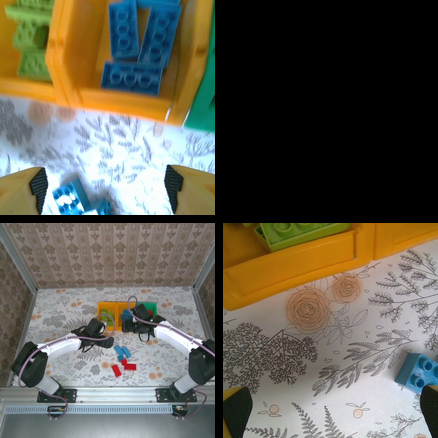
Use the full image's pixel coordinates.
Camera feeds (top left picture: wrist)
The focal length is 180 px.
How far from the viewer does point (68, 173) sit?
0.228 m

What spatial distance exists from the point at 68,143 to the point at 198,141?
0.156 metres

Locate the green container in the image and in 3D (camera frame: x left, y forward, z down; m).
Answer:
(210, 116), at (-0.087, 0.148, 0.008)

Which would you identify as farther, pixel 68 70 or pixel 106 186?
pixel 106 186

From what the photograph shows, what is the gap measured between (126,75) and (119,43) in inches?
1.49

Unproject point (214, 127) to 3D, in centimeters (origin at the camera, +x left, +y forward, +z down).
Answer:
(-9.4, 15.5, 1.8)

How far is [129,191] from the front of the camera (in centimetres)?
20.6

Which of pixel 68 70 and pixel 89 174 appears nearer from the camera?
pixel 68 70

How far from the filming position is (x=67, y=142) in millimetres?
232

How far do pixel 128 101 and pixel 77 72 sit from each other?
0.060 meters

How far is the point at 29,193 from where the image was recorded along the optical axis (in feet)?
0.238

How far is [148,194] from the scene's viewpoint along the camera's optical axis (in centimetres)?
20.0

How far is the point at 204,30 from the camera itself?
0.124m

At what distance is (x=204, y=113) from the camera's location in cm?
14.5

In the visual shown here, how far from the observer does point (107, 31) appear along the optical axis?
0.735ft

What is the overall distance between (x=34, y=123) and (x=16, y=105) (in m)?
0.043

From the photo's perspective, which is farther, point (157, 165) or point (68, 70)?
point (157, 165)

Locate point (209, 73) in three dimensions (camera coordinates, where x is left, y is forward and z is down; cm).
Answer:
(-7.0, 12.0, -2.3)
